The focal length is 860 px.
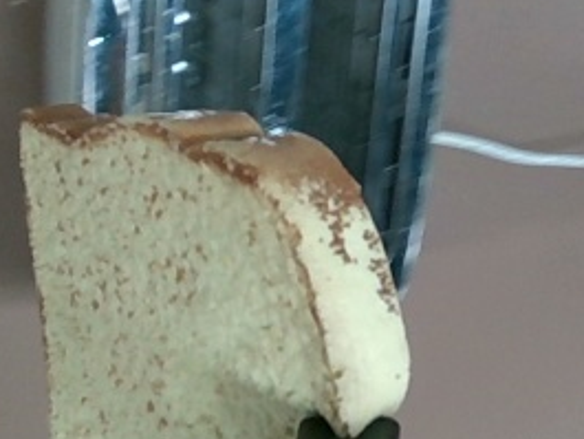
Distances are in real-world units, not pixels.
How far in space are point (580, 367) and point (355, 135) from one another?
0.414 meters

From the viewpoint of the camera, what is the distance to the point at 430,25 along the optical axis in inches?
14.39

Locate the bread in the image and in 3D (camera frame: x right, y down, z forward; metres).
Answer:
(190, 307), at (-0.020, 0.018, 0.180)

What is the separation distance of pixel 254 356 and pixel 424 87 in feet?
0.766

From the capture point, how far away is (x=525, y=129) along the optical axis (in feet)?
1.998

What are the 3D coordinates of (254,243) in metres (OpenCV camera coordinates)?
(-0.007, 0.004, 0.162)

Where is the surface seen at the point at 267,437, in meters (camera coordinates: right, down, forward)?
(-0.004, 0.042, 0.169)

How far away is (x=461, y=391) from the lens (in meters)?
0.664

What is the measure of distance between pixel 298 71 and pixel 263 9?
0.029 m

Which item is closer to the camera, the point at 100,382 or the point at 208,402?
the point at 208,402

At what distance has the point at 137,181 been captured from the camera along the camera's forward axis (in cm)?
18.5

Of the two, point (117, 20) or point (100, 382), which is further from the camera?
point (117, 20)

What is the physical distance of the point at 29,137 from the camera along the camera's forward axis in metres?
0.213

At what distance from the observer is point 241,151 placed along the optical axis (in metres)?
0.168

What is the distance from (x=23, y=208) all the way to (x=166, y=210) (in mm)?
356

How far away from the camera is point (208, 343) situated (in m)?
0.178

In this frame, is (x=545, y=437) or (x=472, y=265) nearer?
(x=472, y=265)

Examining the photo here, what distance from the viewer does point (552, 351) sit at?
683mm
